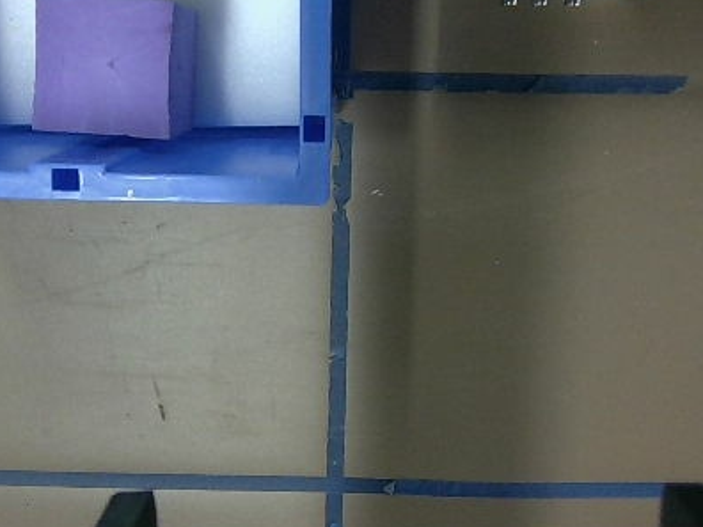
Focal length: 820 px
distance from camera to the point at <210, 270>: 465 mm
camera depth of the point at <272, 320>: 472 mm
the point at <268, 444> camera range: 493 mm
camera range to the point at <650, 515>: 502 mm
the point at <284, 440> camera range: 492 mm
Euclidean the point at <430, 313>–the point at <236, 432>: 135 mm
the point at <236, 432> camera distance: 491 mm
